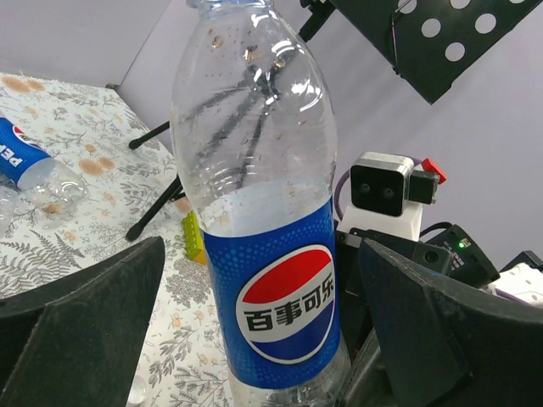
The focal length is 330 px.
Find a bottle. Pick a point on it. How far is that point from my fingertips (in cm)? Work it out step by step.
Where the fingertips would meet: at (261, 246), depth ≈ 14.9 cm
Bottle: at (253, 125), depth ≈ 11.7 cm
Ahead = object depth - fingertip depth = 11.7 - 14.9 = -3.2 cm
Right of the fingertips ≈ -0.3 cm
Down from the fingertips ≈ -4.7 cm
Straight-line distance = √(ahead² + right² + down²) = √((-3.2)² + (-0.3)² + (-4.7)²) = 5.7 cm
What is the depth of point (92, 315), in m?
0.089
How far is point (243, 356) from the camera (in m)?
0.143
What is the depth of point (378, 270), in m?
0.124
